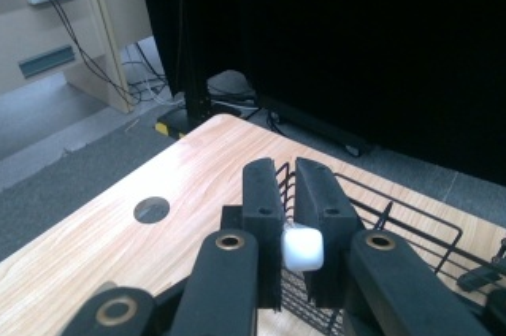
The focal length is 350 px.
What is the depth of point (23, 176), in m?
1.415
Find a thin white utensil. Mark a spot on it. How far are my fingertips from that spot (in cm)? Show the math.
Where the fingertips would meet: at (277, 190), depth ≈ 11.4 cm
Thin white utensil: at (302, 249), depth ≈ 7.8 cm
Forward = object depth − fingertip depth = 7.8 − 11.4 = -3.6 cm
Right of the fingertips ≈ 0.3 cm
Down from the fingertips ≈ 1.1 cm
Distance = √(forward² + right² + down²) = √((-3.6)² + 0.3² + 1.1²) = 3.8 cm
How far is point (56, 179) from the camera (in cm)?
139.6
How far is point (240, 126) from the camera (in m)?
0.630
